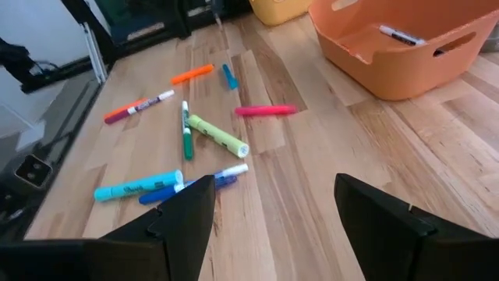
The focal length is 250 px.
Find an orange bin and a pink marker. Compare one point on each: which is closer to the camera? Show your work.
Orange bin: at (399, 69), depth ≈ 25.9 cm
Pink marker: at (260, 109), depth ≈ 35.5 cm
Depths: 25.9 < 35.5
Closer to the camera: orange bin
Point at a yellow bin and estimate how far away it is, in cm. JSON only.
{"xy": [284, 12], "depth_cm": 53.2}
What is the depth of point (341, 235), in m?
0.22
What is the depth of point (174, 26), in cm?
41.6
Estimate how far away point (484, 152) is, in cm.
23.2
